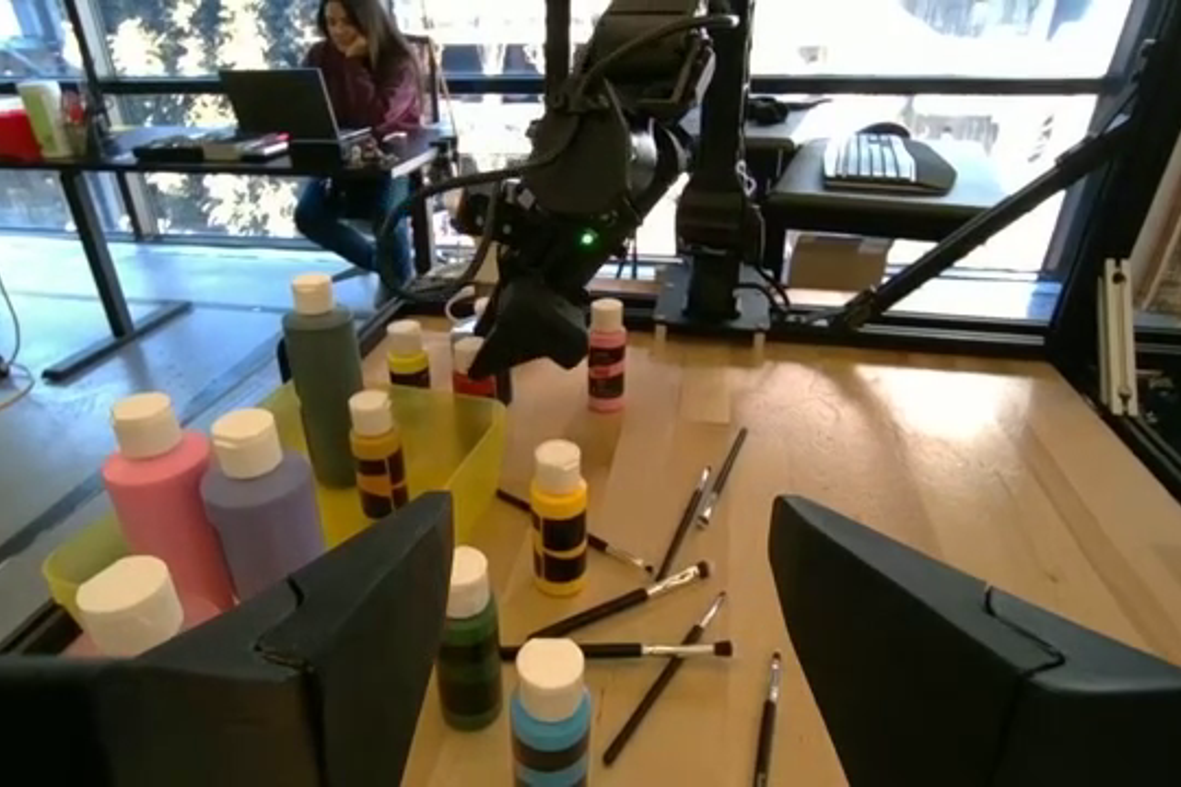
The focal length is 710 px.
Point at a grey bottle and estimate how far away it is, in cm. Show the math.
Pixel: (322, 339)
Edges: (309, 274), (346, 487)
Apparent size = √((346 − 309)² + (487 − 274)²) = 216 px
Actual size ≈ 16.5 cm
Depth = focal length × actual size / apparent size = 710 × 16.5 / 216 = 54.2 cm
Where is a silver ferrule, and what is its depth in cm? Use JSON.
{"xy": [685, 578], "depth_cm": 45.6}
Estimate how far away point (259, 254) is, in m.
3.753
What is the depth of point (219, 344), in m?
2.820
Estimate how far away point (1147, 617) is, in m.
0.426
